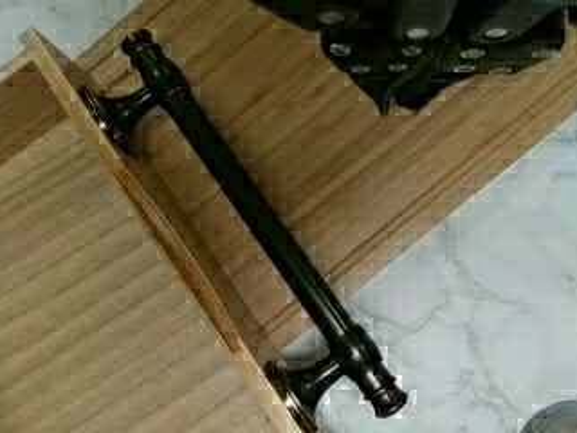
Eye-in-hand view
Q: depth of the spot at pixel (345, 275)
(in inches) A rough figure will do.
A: Estimated at 17 inches.
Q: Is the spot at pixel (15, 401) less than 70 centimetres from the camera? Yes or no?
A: yes
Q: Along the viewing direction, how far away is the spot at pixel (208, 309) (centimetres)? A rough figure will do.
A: Maybe 35 centimetres.
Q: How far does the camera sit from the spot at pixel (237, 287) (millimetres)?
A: Depth: 430 millimetres.
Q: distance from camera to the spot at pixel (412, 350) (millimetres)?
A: 429 millimetres.
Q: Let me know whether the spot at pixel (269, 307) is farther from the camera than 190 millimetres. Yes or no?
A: yes
